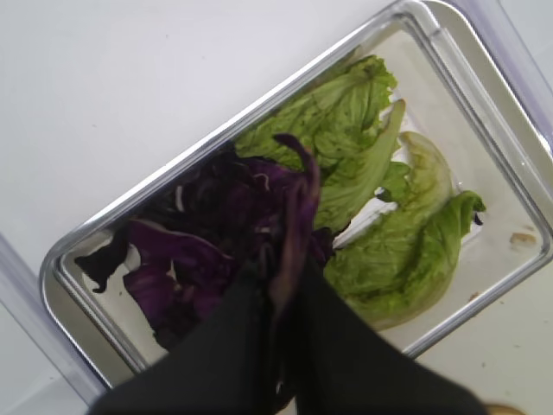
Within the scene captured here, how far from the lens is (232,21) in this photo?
0.226 metres

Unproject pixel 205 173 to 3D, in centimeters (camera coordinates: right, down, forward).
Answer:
(-3.6, -0.7, 20.8)

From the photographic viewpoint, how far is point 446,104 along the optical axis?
23.0cm

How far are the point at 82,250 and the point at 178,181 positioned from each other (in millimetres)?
54

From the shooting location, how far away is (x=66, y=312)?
8.53 inches

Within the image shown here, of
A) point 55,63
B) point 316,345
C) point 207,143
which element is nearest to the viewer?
point 316,345

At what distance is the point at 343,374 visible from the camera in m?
0.063

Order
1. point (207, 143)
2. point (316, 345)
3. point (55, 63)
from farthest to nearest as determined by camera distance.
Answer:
point (55, 63) → point (207, 143) → point (316, 345)

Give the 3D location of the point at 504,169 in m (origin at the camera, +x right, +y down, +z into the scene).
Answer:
(0.125, -0.010, 0.236)

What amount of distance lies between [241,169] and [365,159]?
0.064 m

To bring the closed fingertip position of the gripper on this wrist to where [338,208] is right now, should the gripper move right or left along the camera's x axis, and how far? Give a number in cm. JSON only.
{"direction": "right", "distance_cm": 3.1}

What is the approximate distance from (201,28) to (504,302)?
0.230 m

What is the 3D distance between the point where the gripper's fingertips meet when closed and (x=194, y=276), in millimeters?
108

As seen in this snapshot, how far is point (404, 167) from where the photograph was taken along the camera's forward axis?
23.1cm

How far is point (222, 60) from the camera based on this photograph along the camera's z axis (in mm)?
228

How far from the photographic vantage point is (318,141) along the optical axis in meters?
0.208

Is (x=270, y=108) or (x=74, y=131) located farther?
(x=74, y=131)

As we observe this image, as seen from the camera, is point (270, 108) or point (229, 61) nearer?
point (270, 108)

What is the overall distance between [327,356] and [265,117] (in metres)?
0.152

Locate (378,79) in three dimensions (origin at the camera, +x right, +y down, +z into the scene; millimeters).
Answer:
(51, -55, 217)

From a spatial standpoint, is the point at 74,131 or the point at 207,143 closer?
the point at 207,143

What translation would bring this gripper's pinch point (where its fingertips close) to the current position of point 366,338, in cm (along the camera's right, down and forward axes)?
(1.5, -0.1, -4.6)

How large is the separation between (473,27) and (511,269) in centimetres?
13.7

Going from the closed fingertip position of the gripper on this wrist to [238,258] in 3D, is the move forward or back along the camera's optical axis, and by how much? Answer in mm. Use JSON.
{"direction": "forward", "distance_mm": 97}

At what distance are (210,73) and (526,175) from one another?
0.183 meters

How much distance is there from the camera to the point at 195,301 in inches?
8.46

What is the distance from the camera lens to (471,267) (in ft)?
0.806
